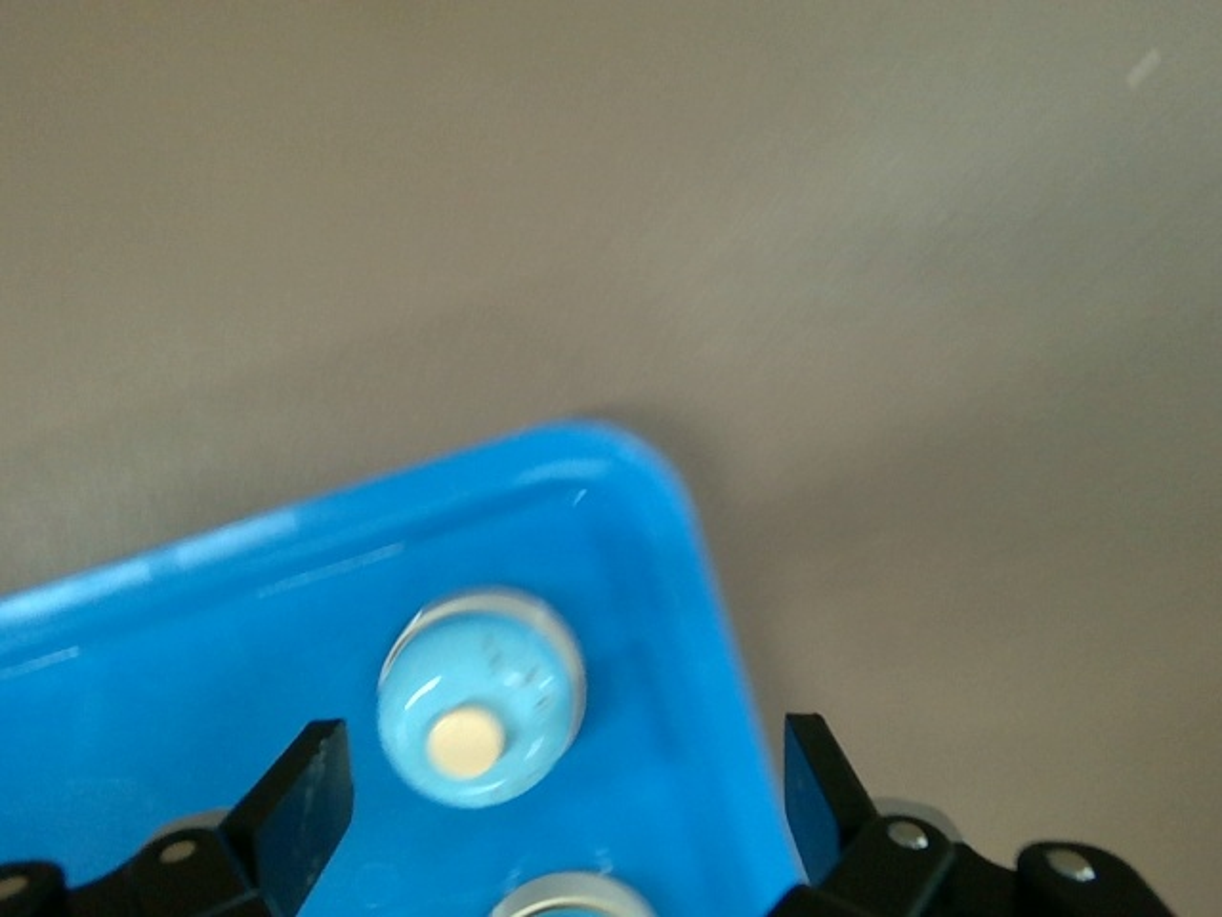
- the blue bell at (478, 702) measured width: 61mm
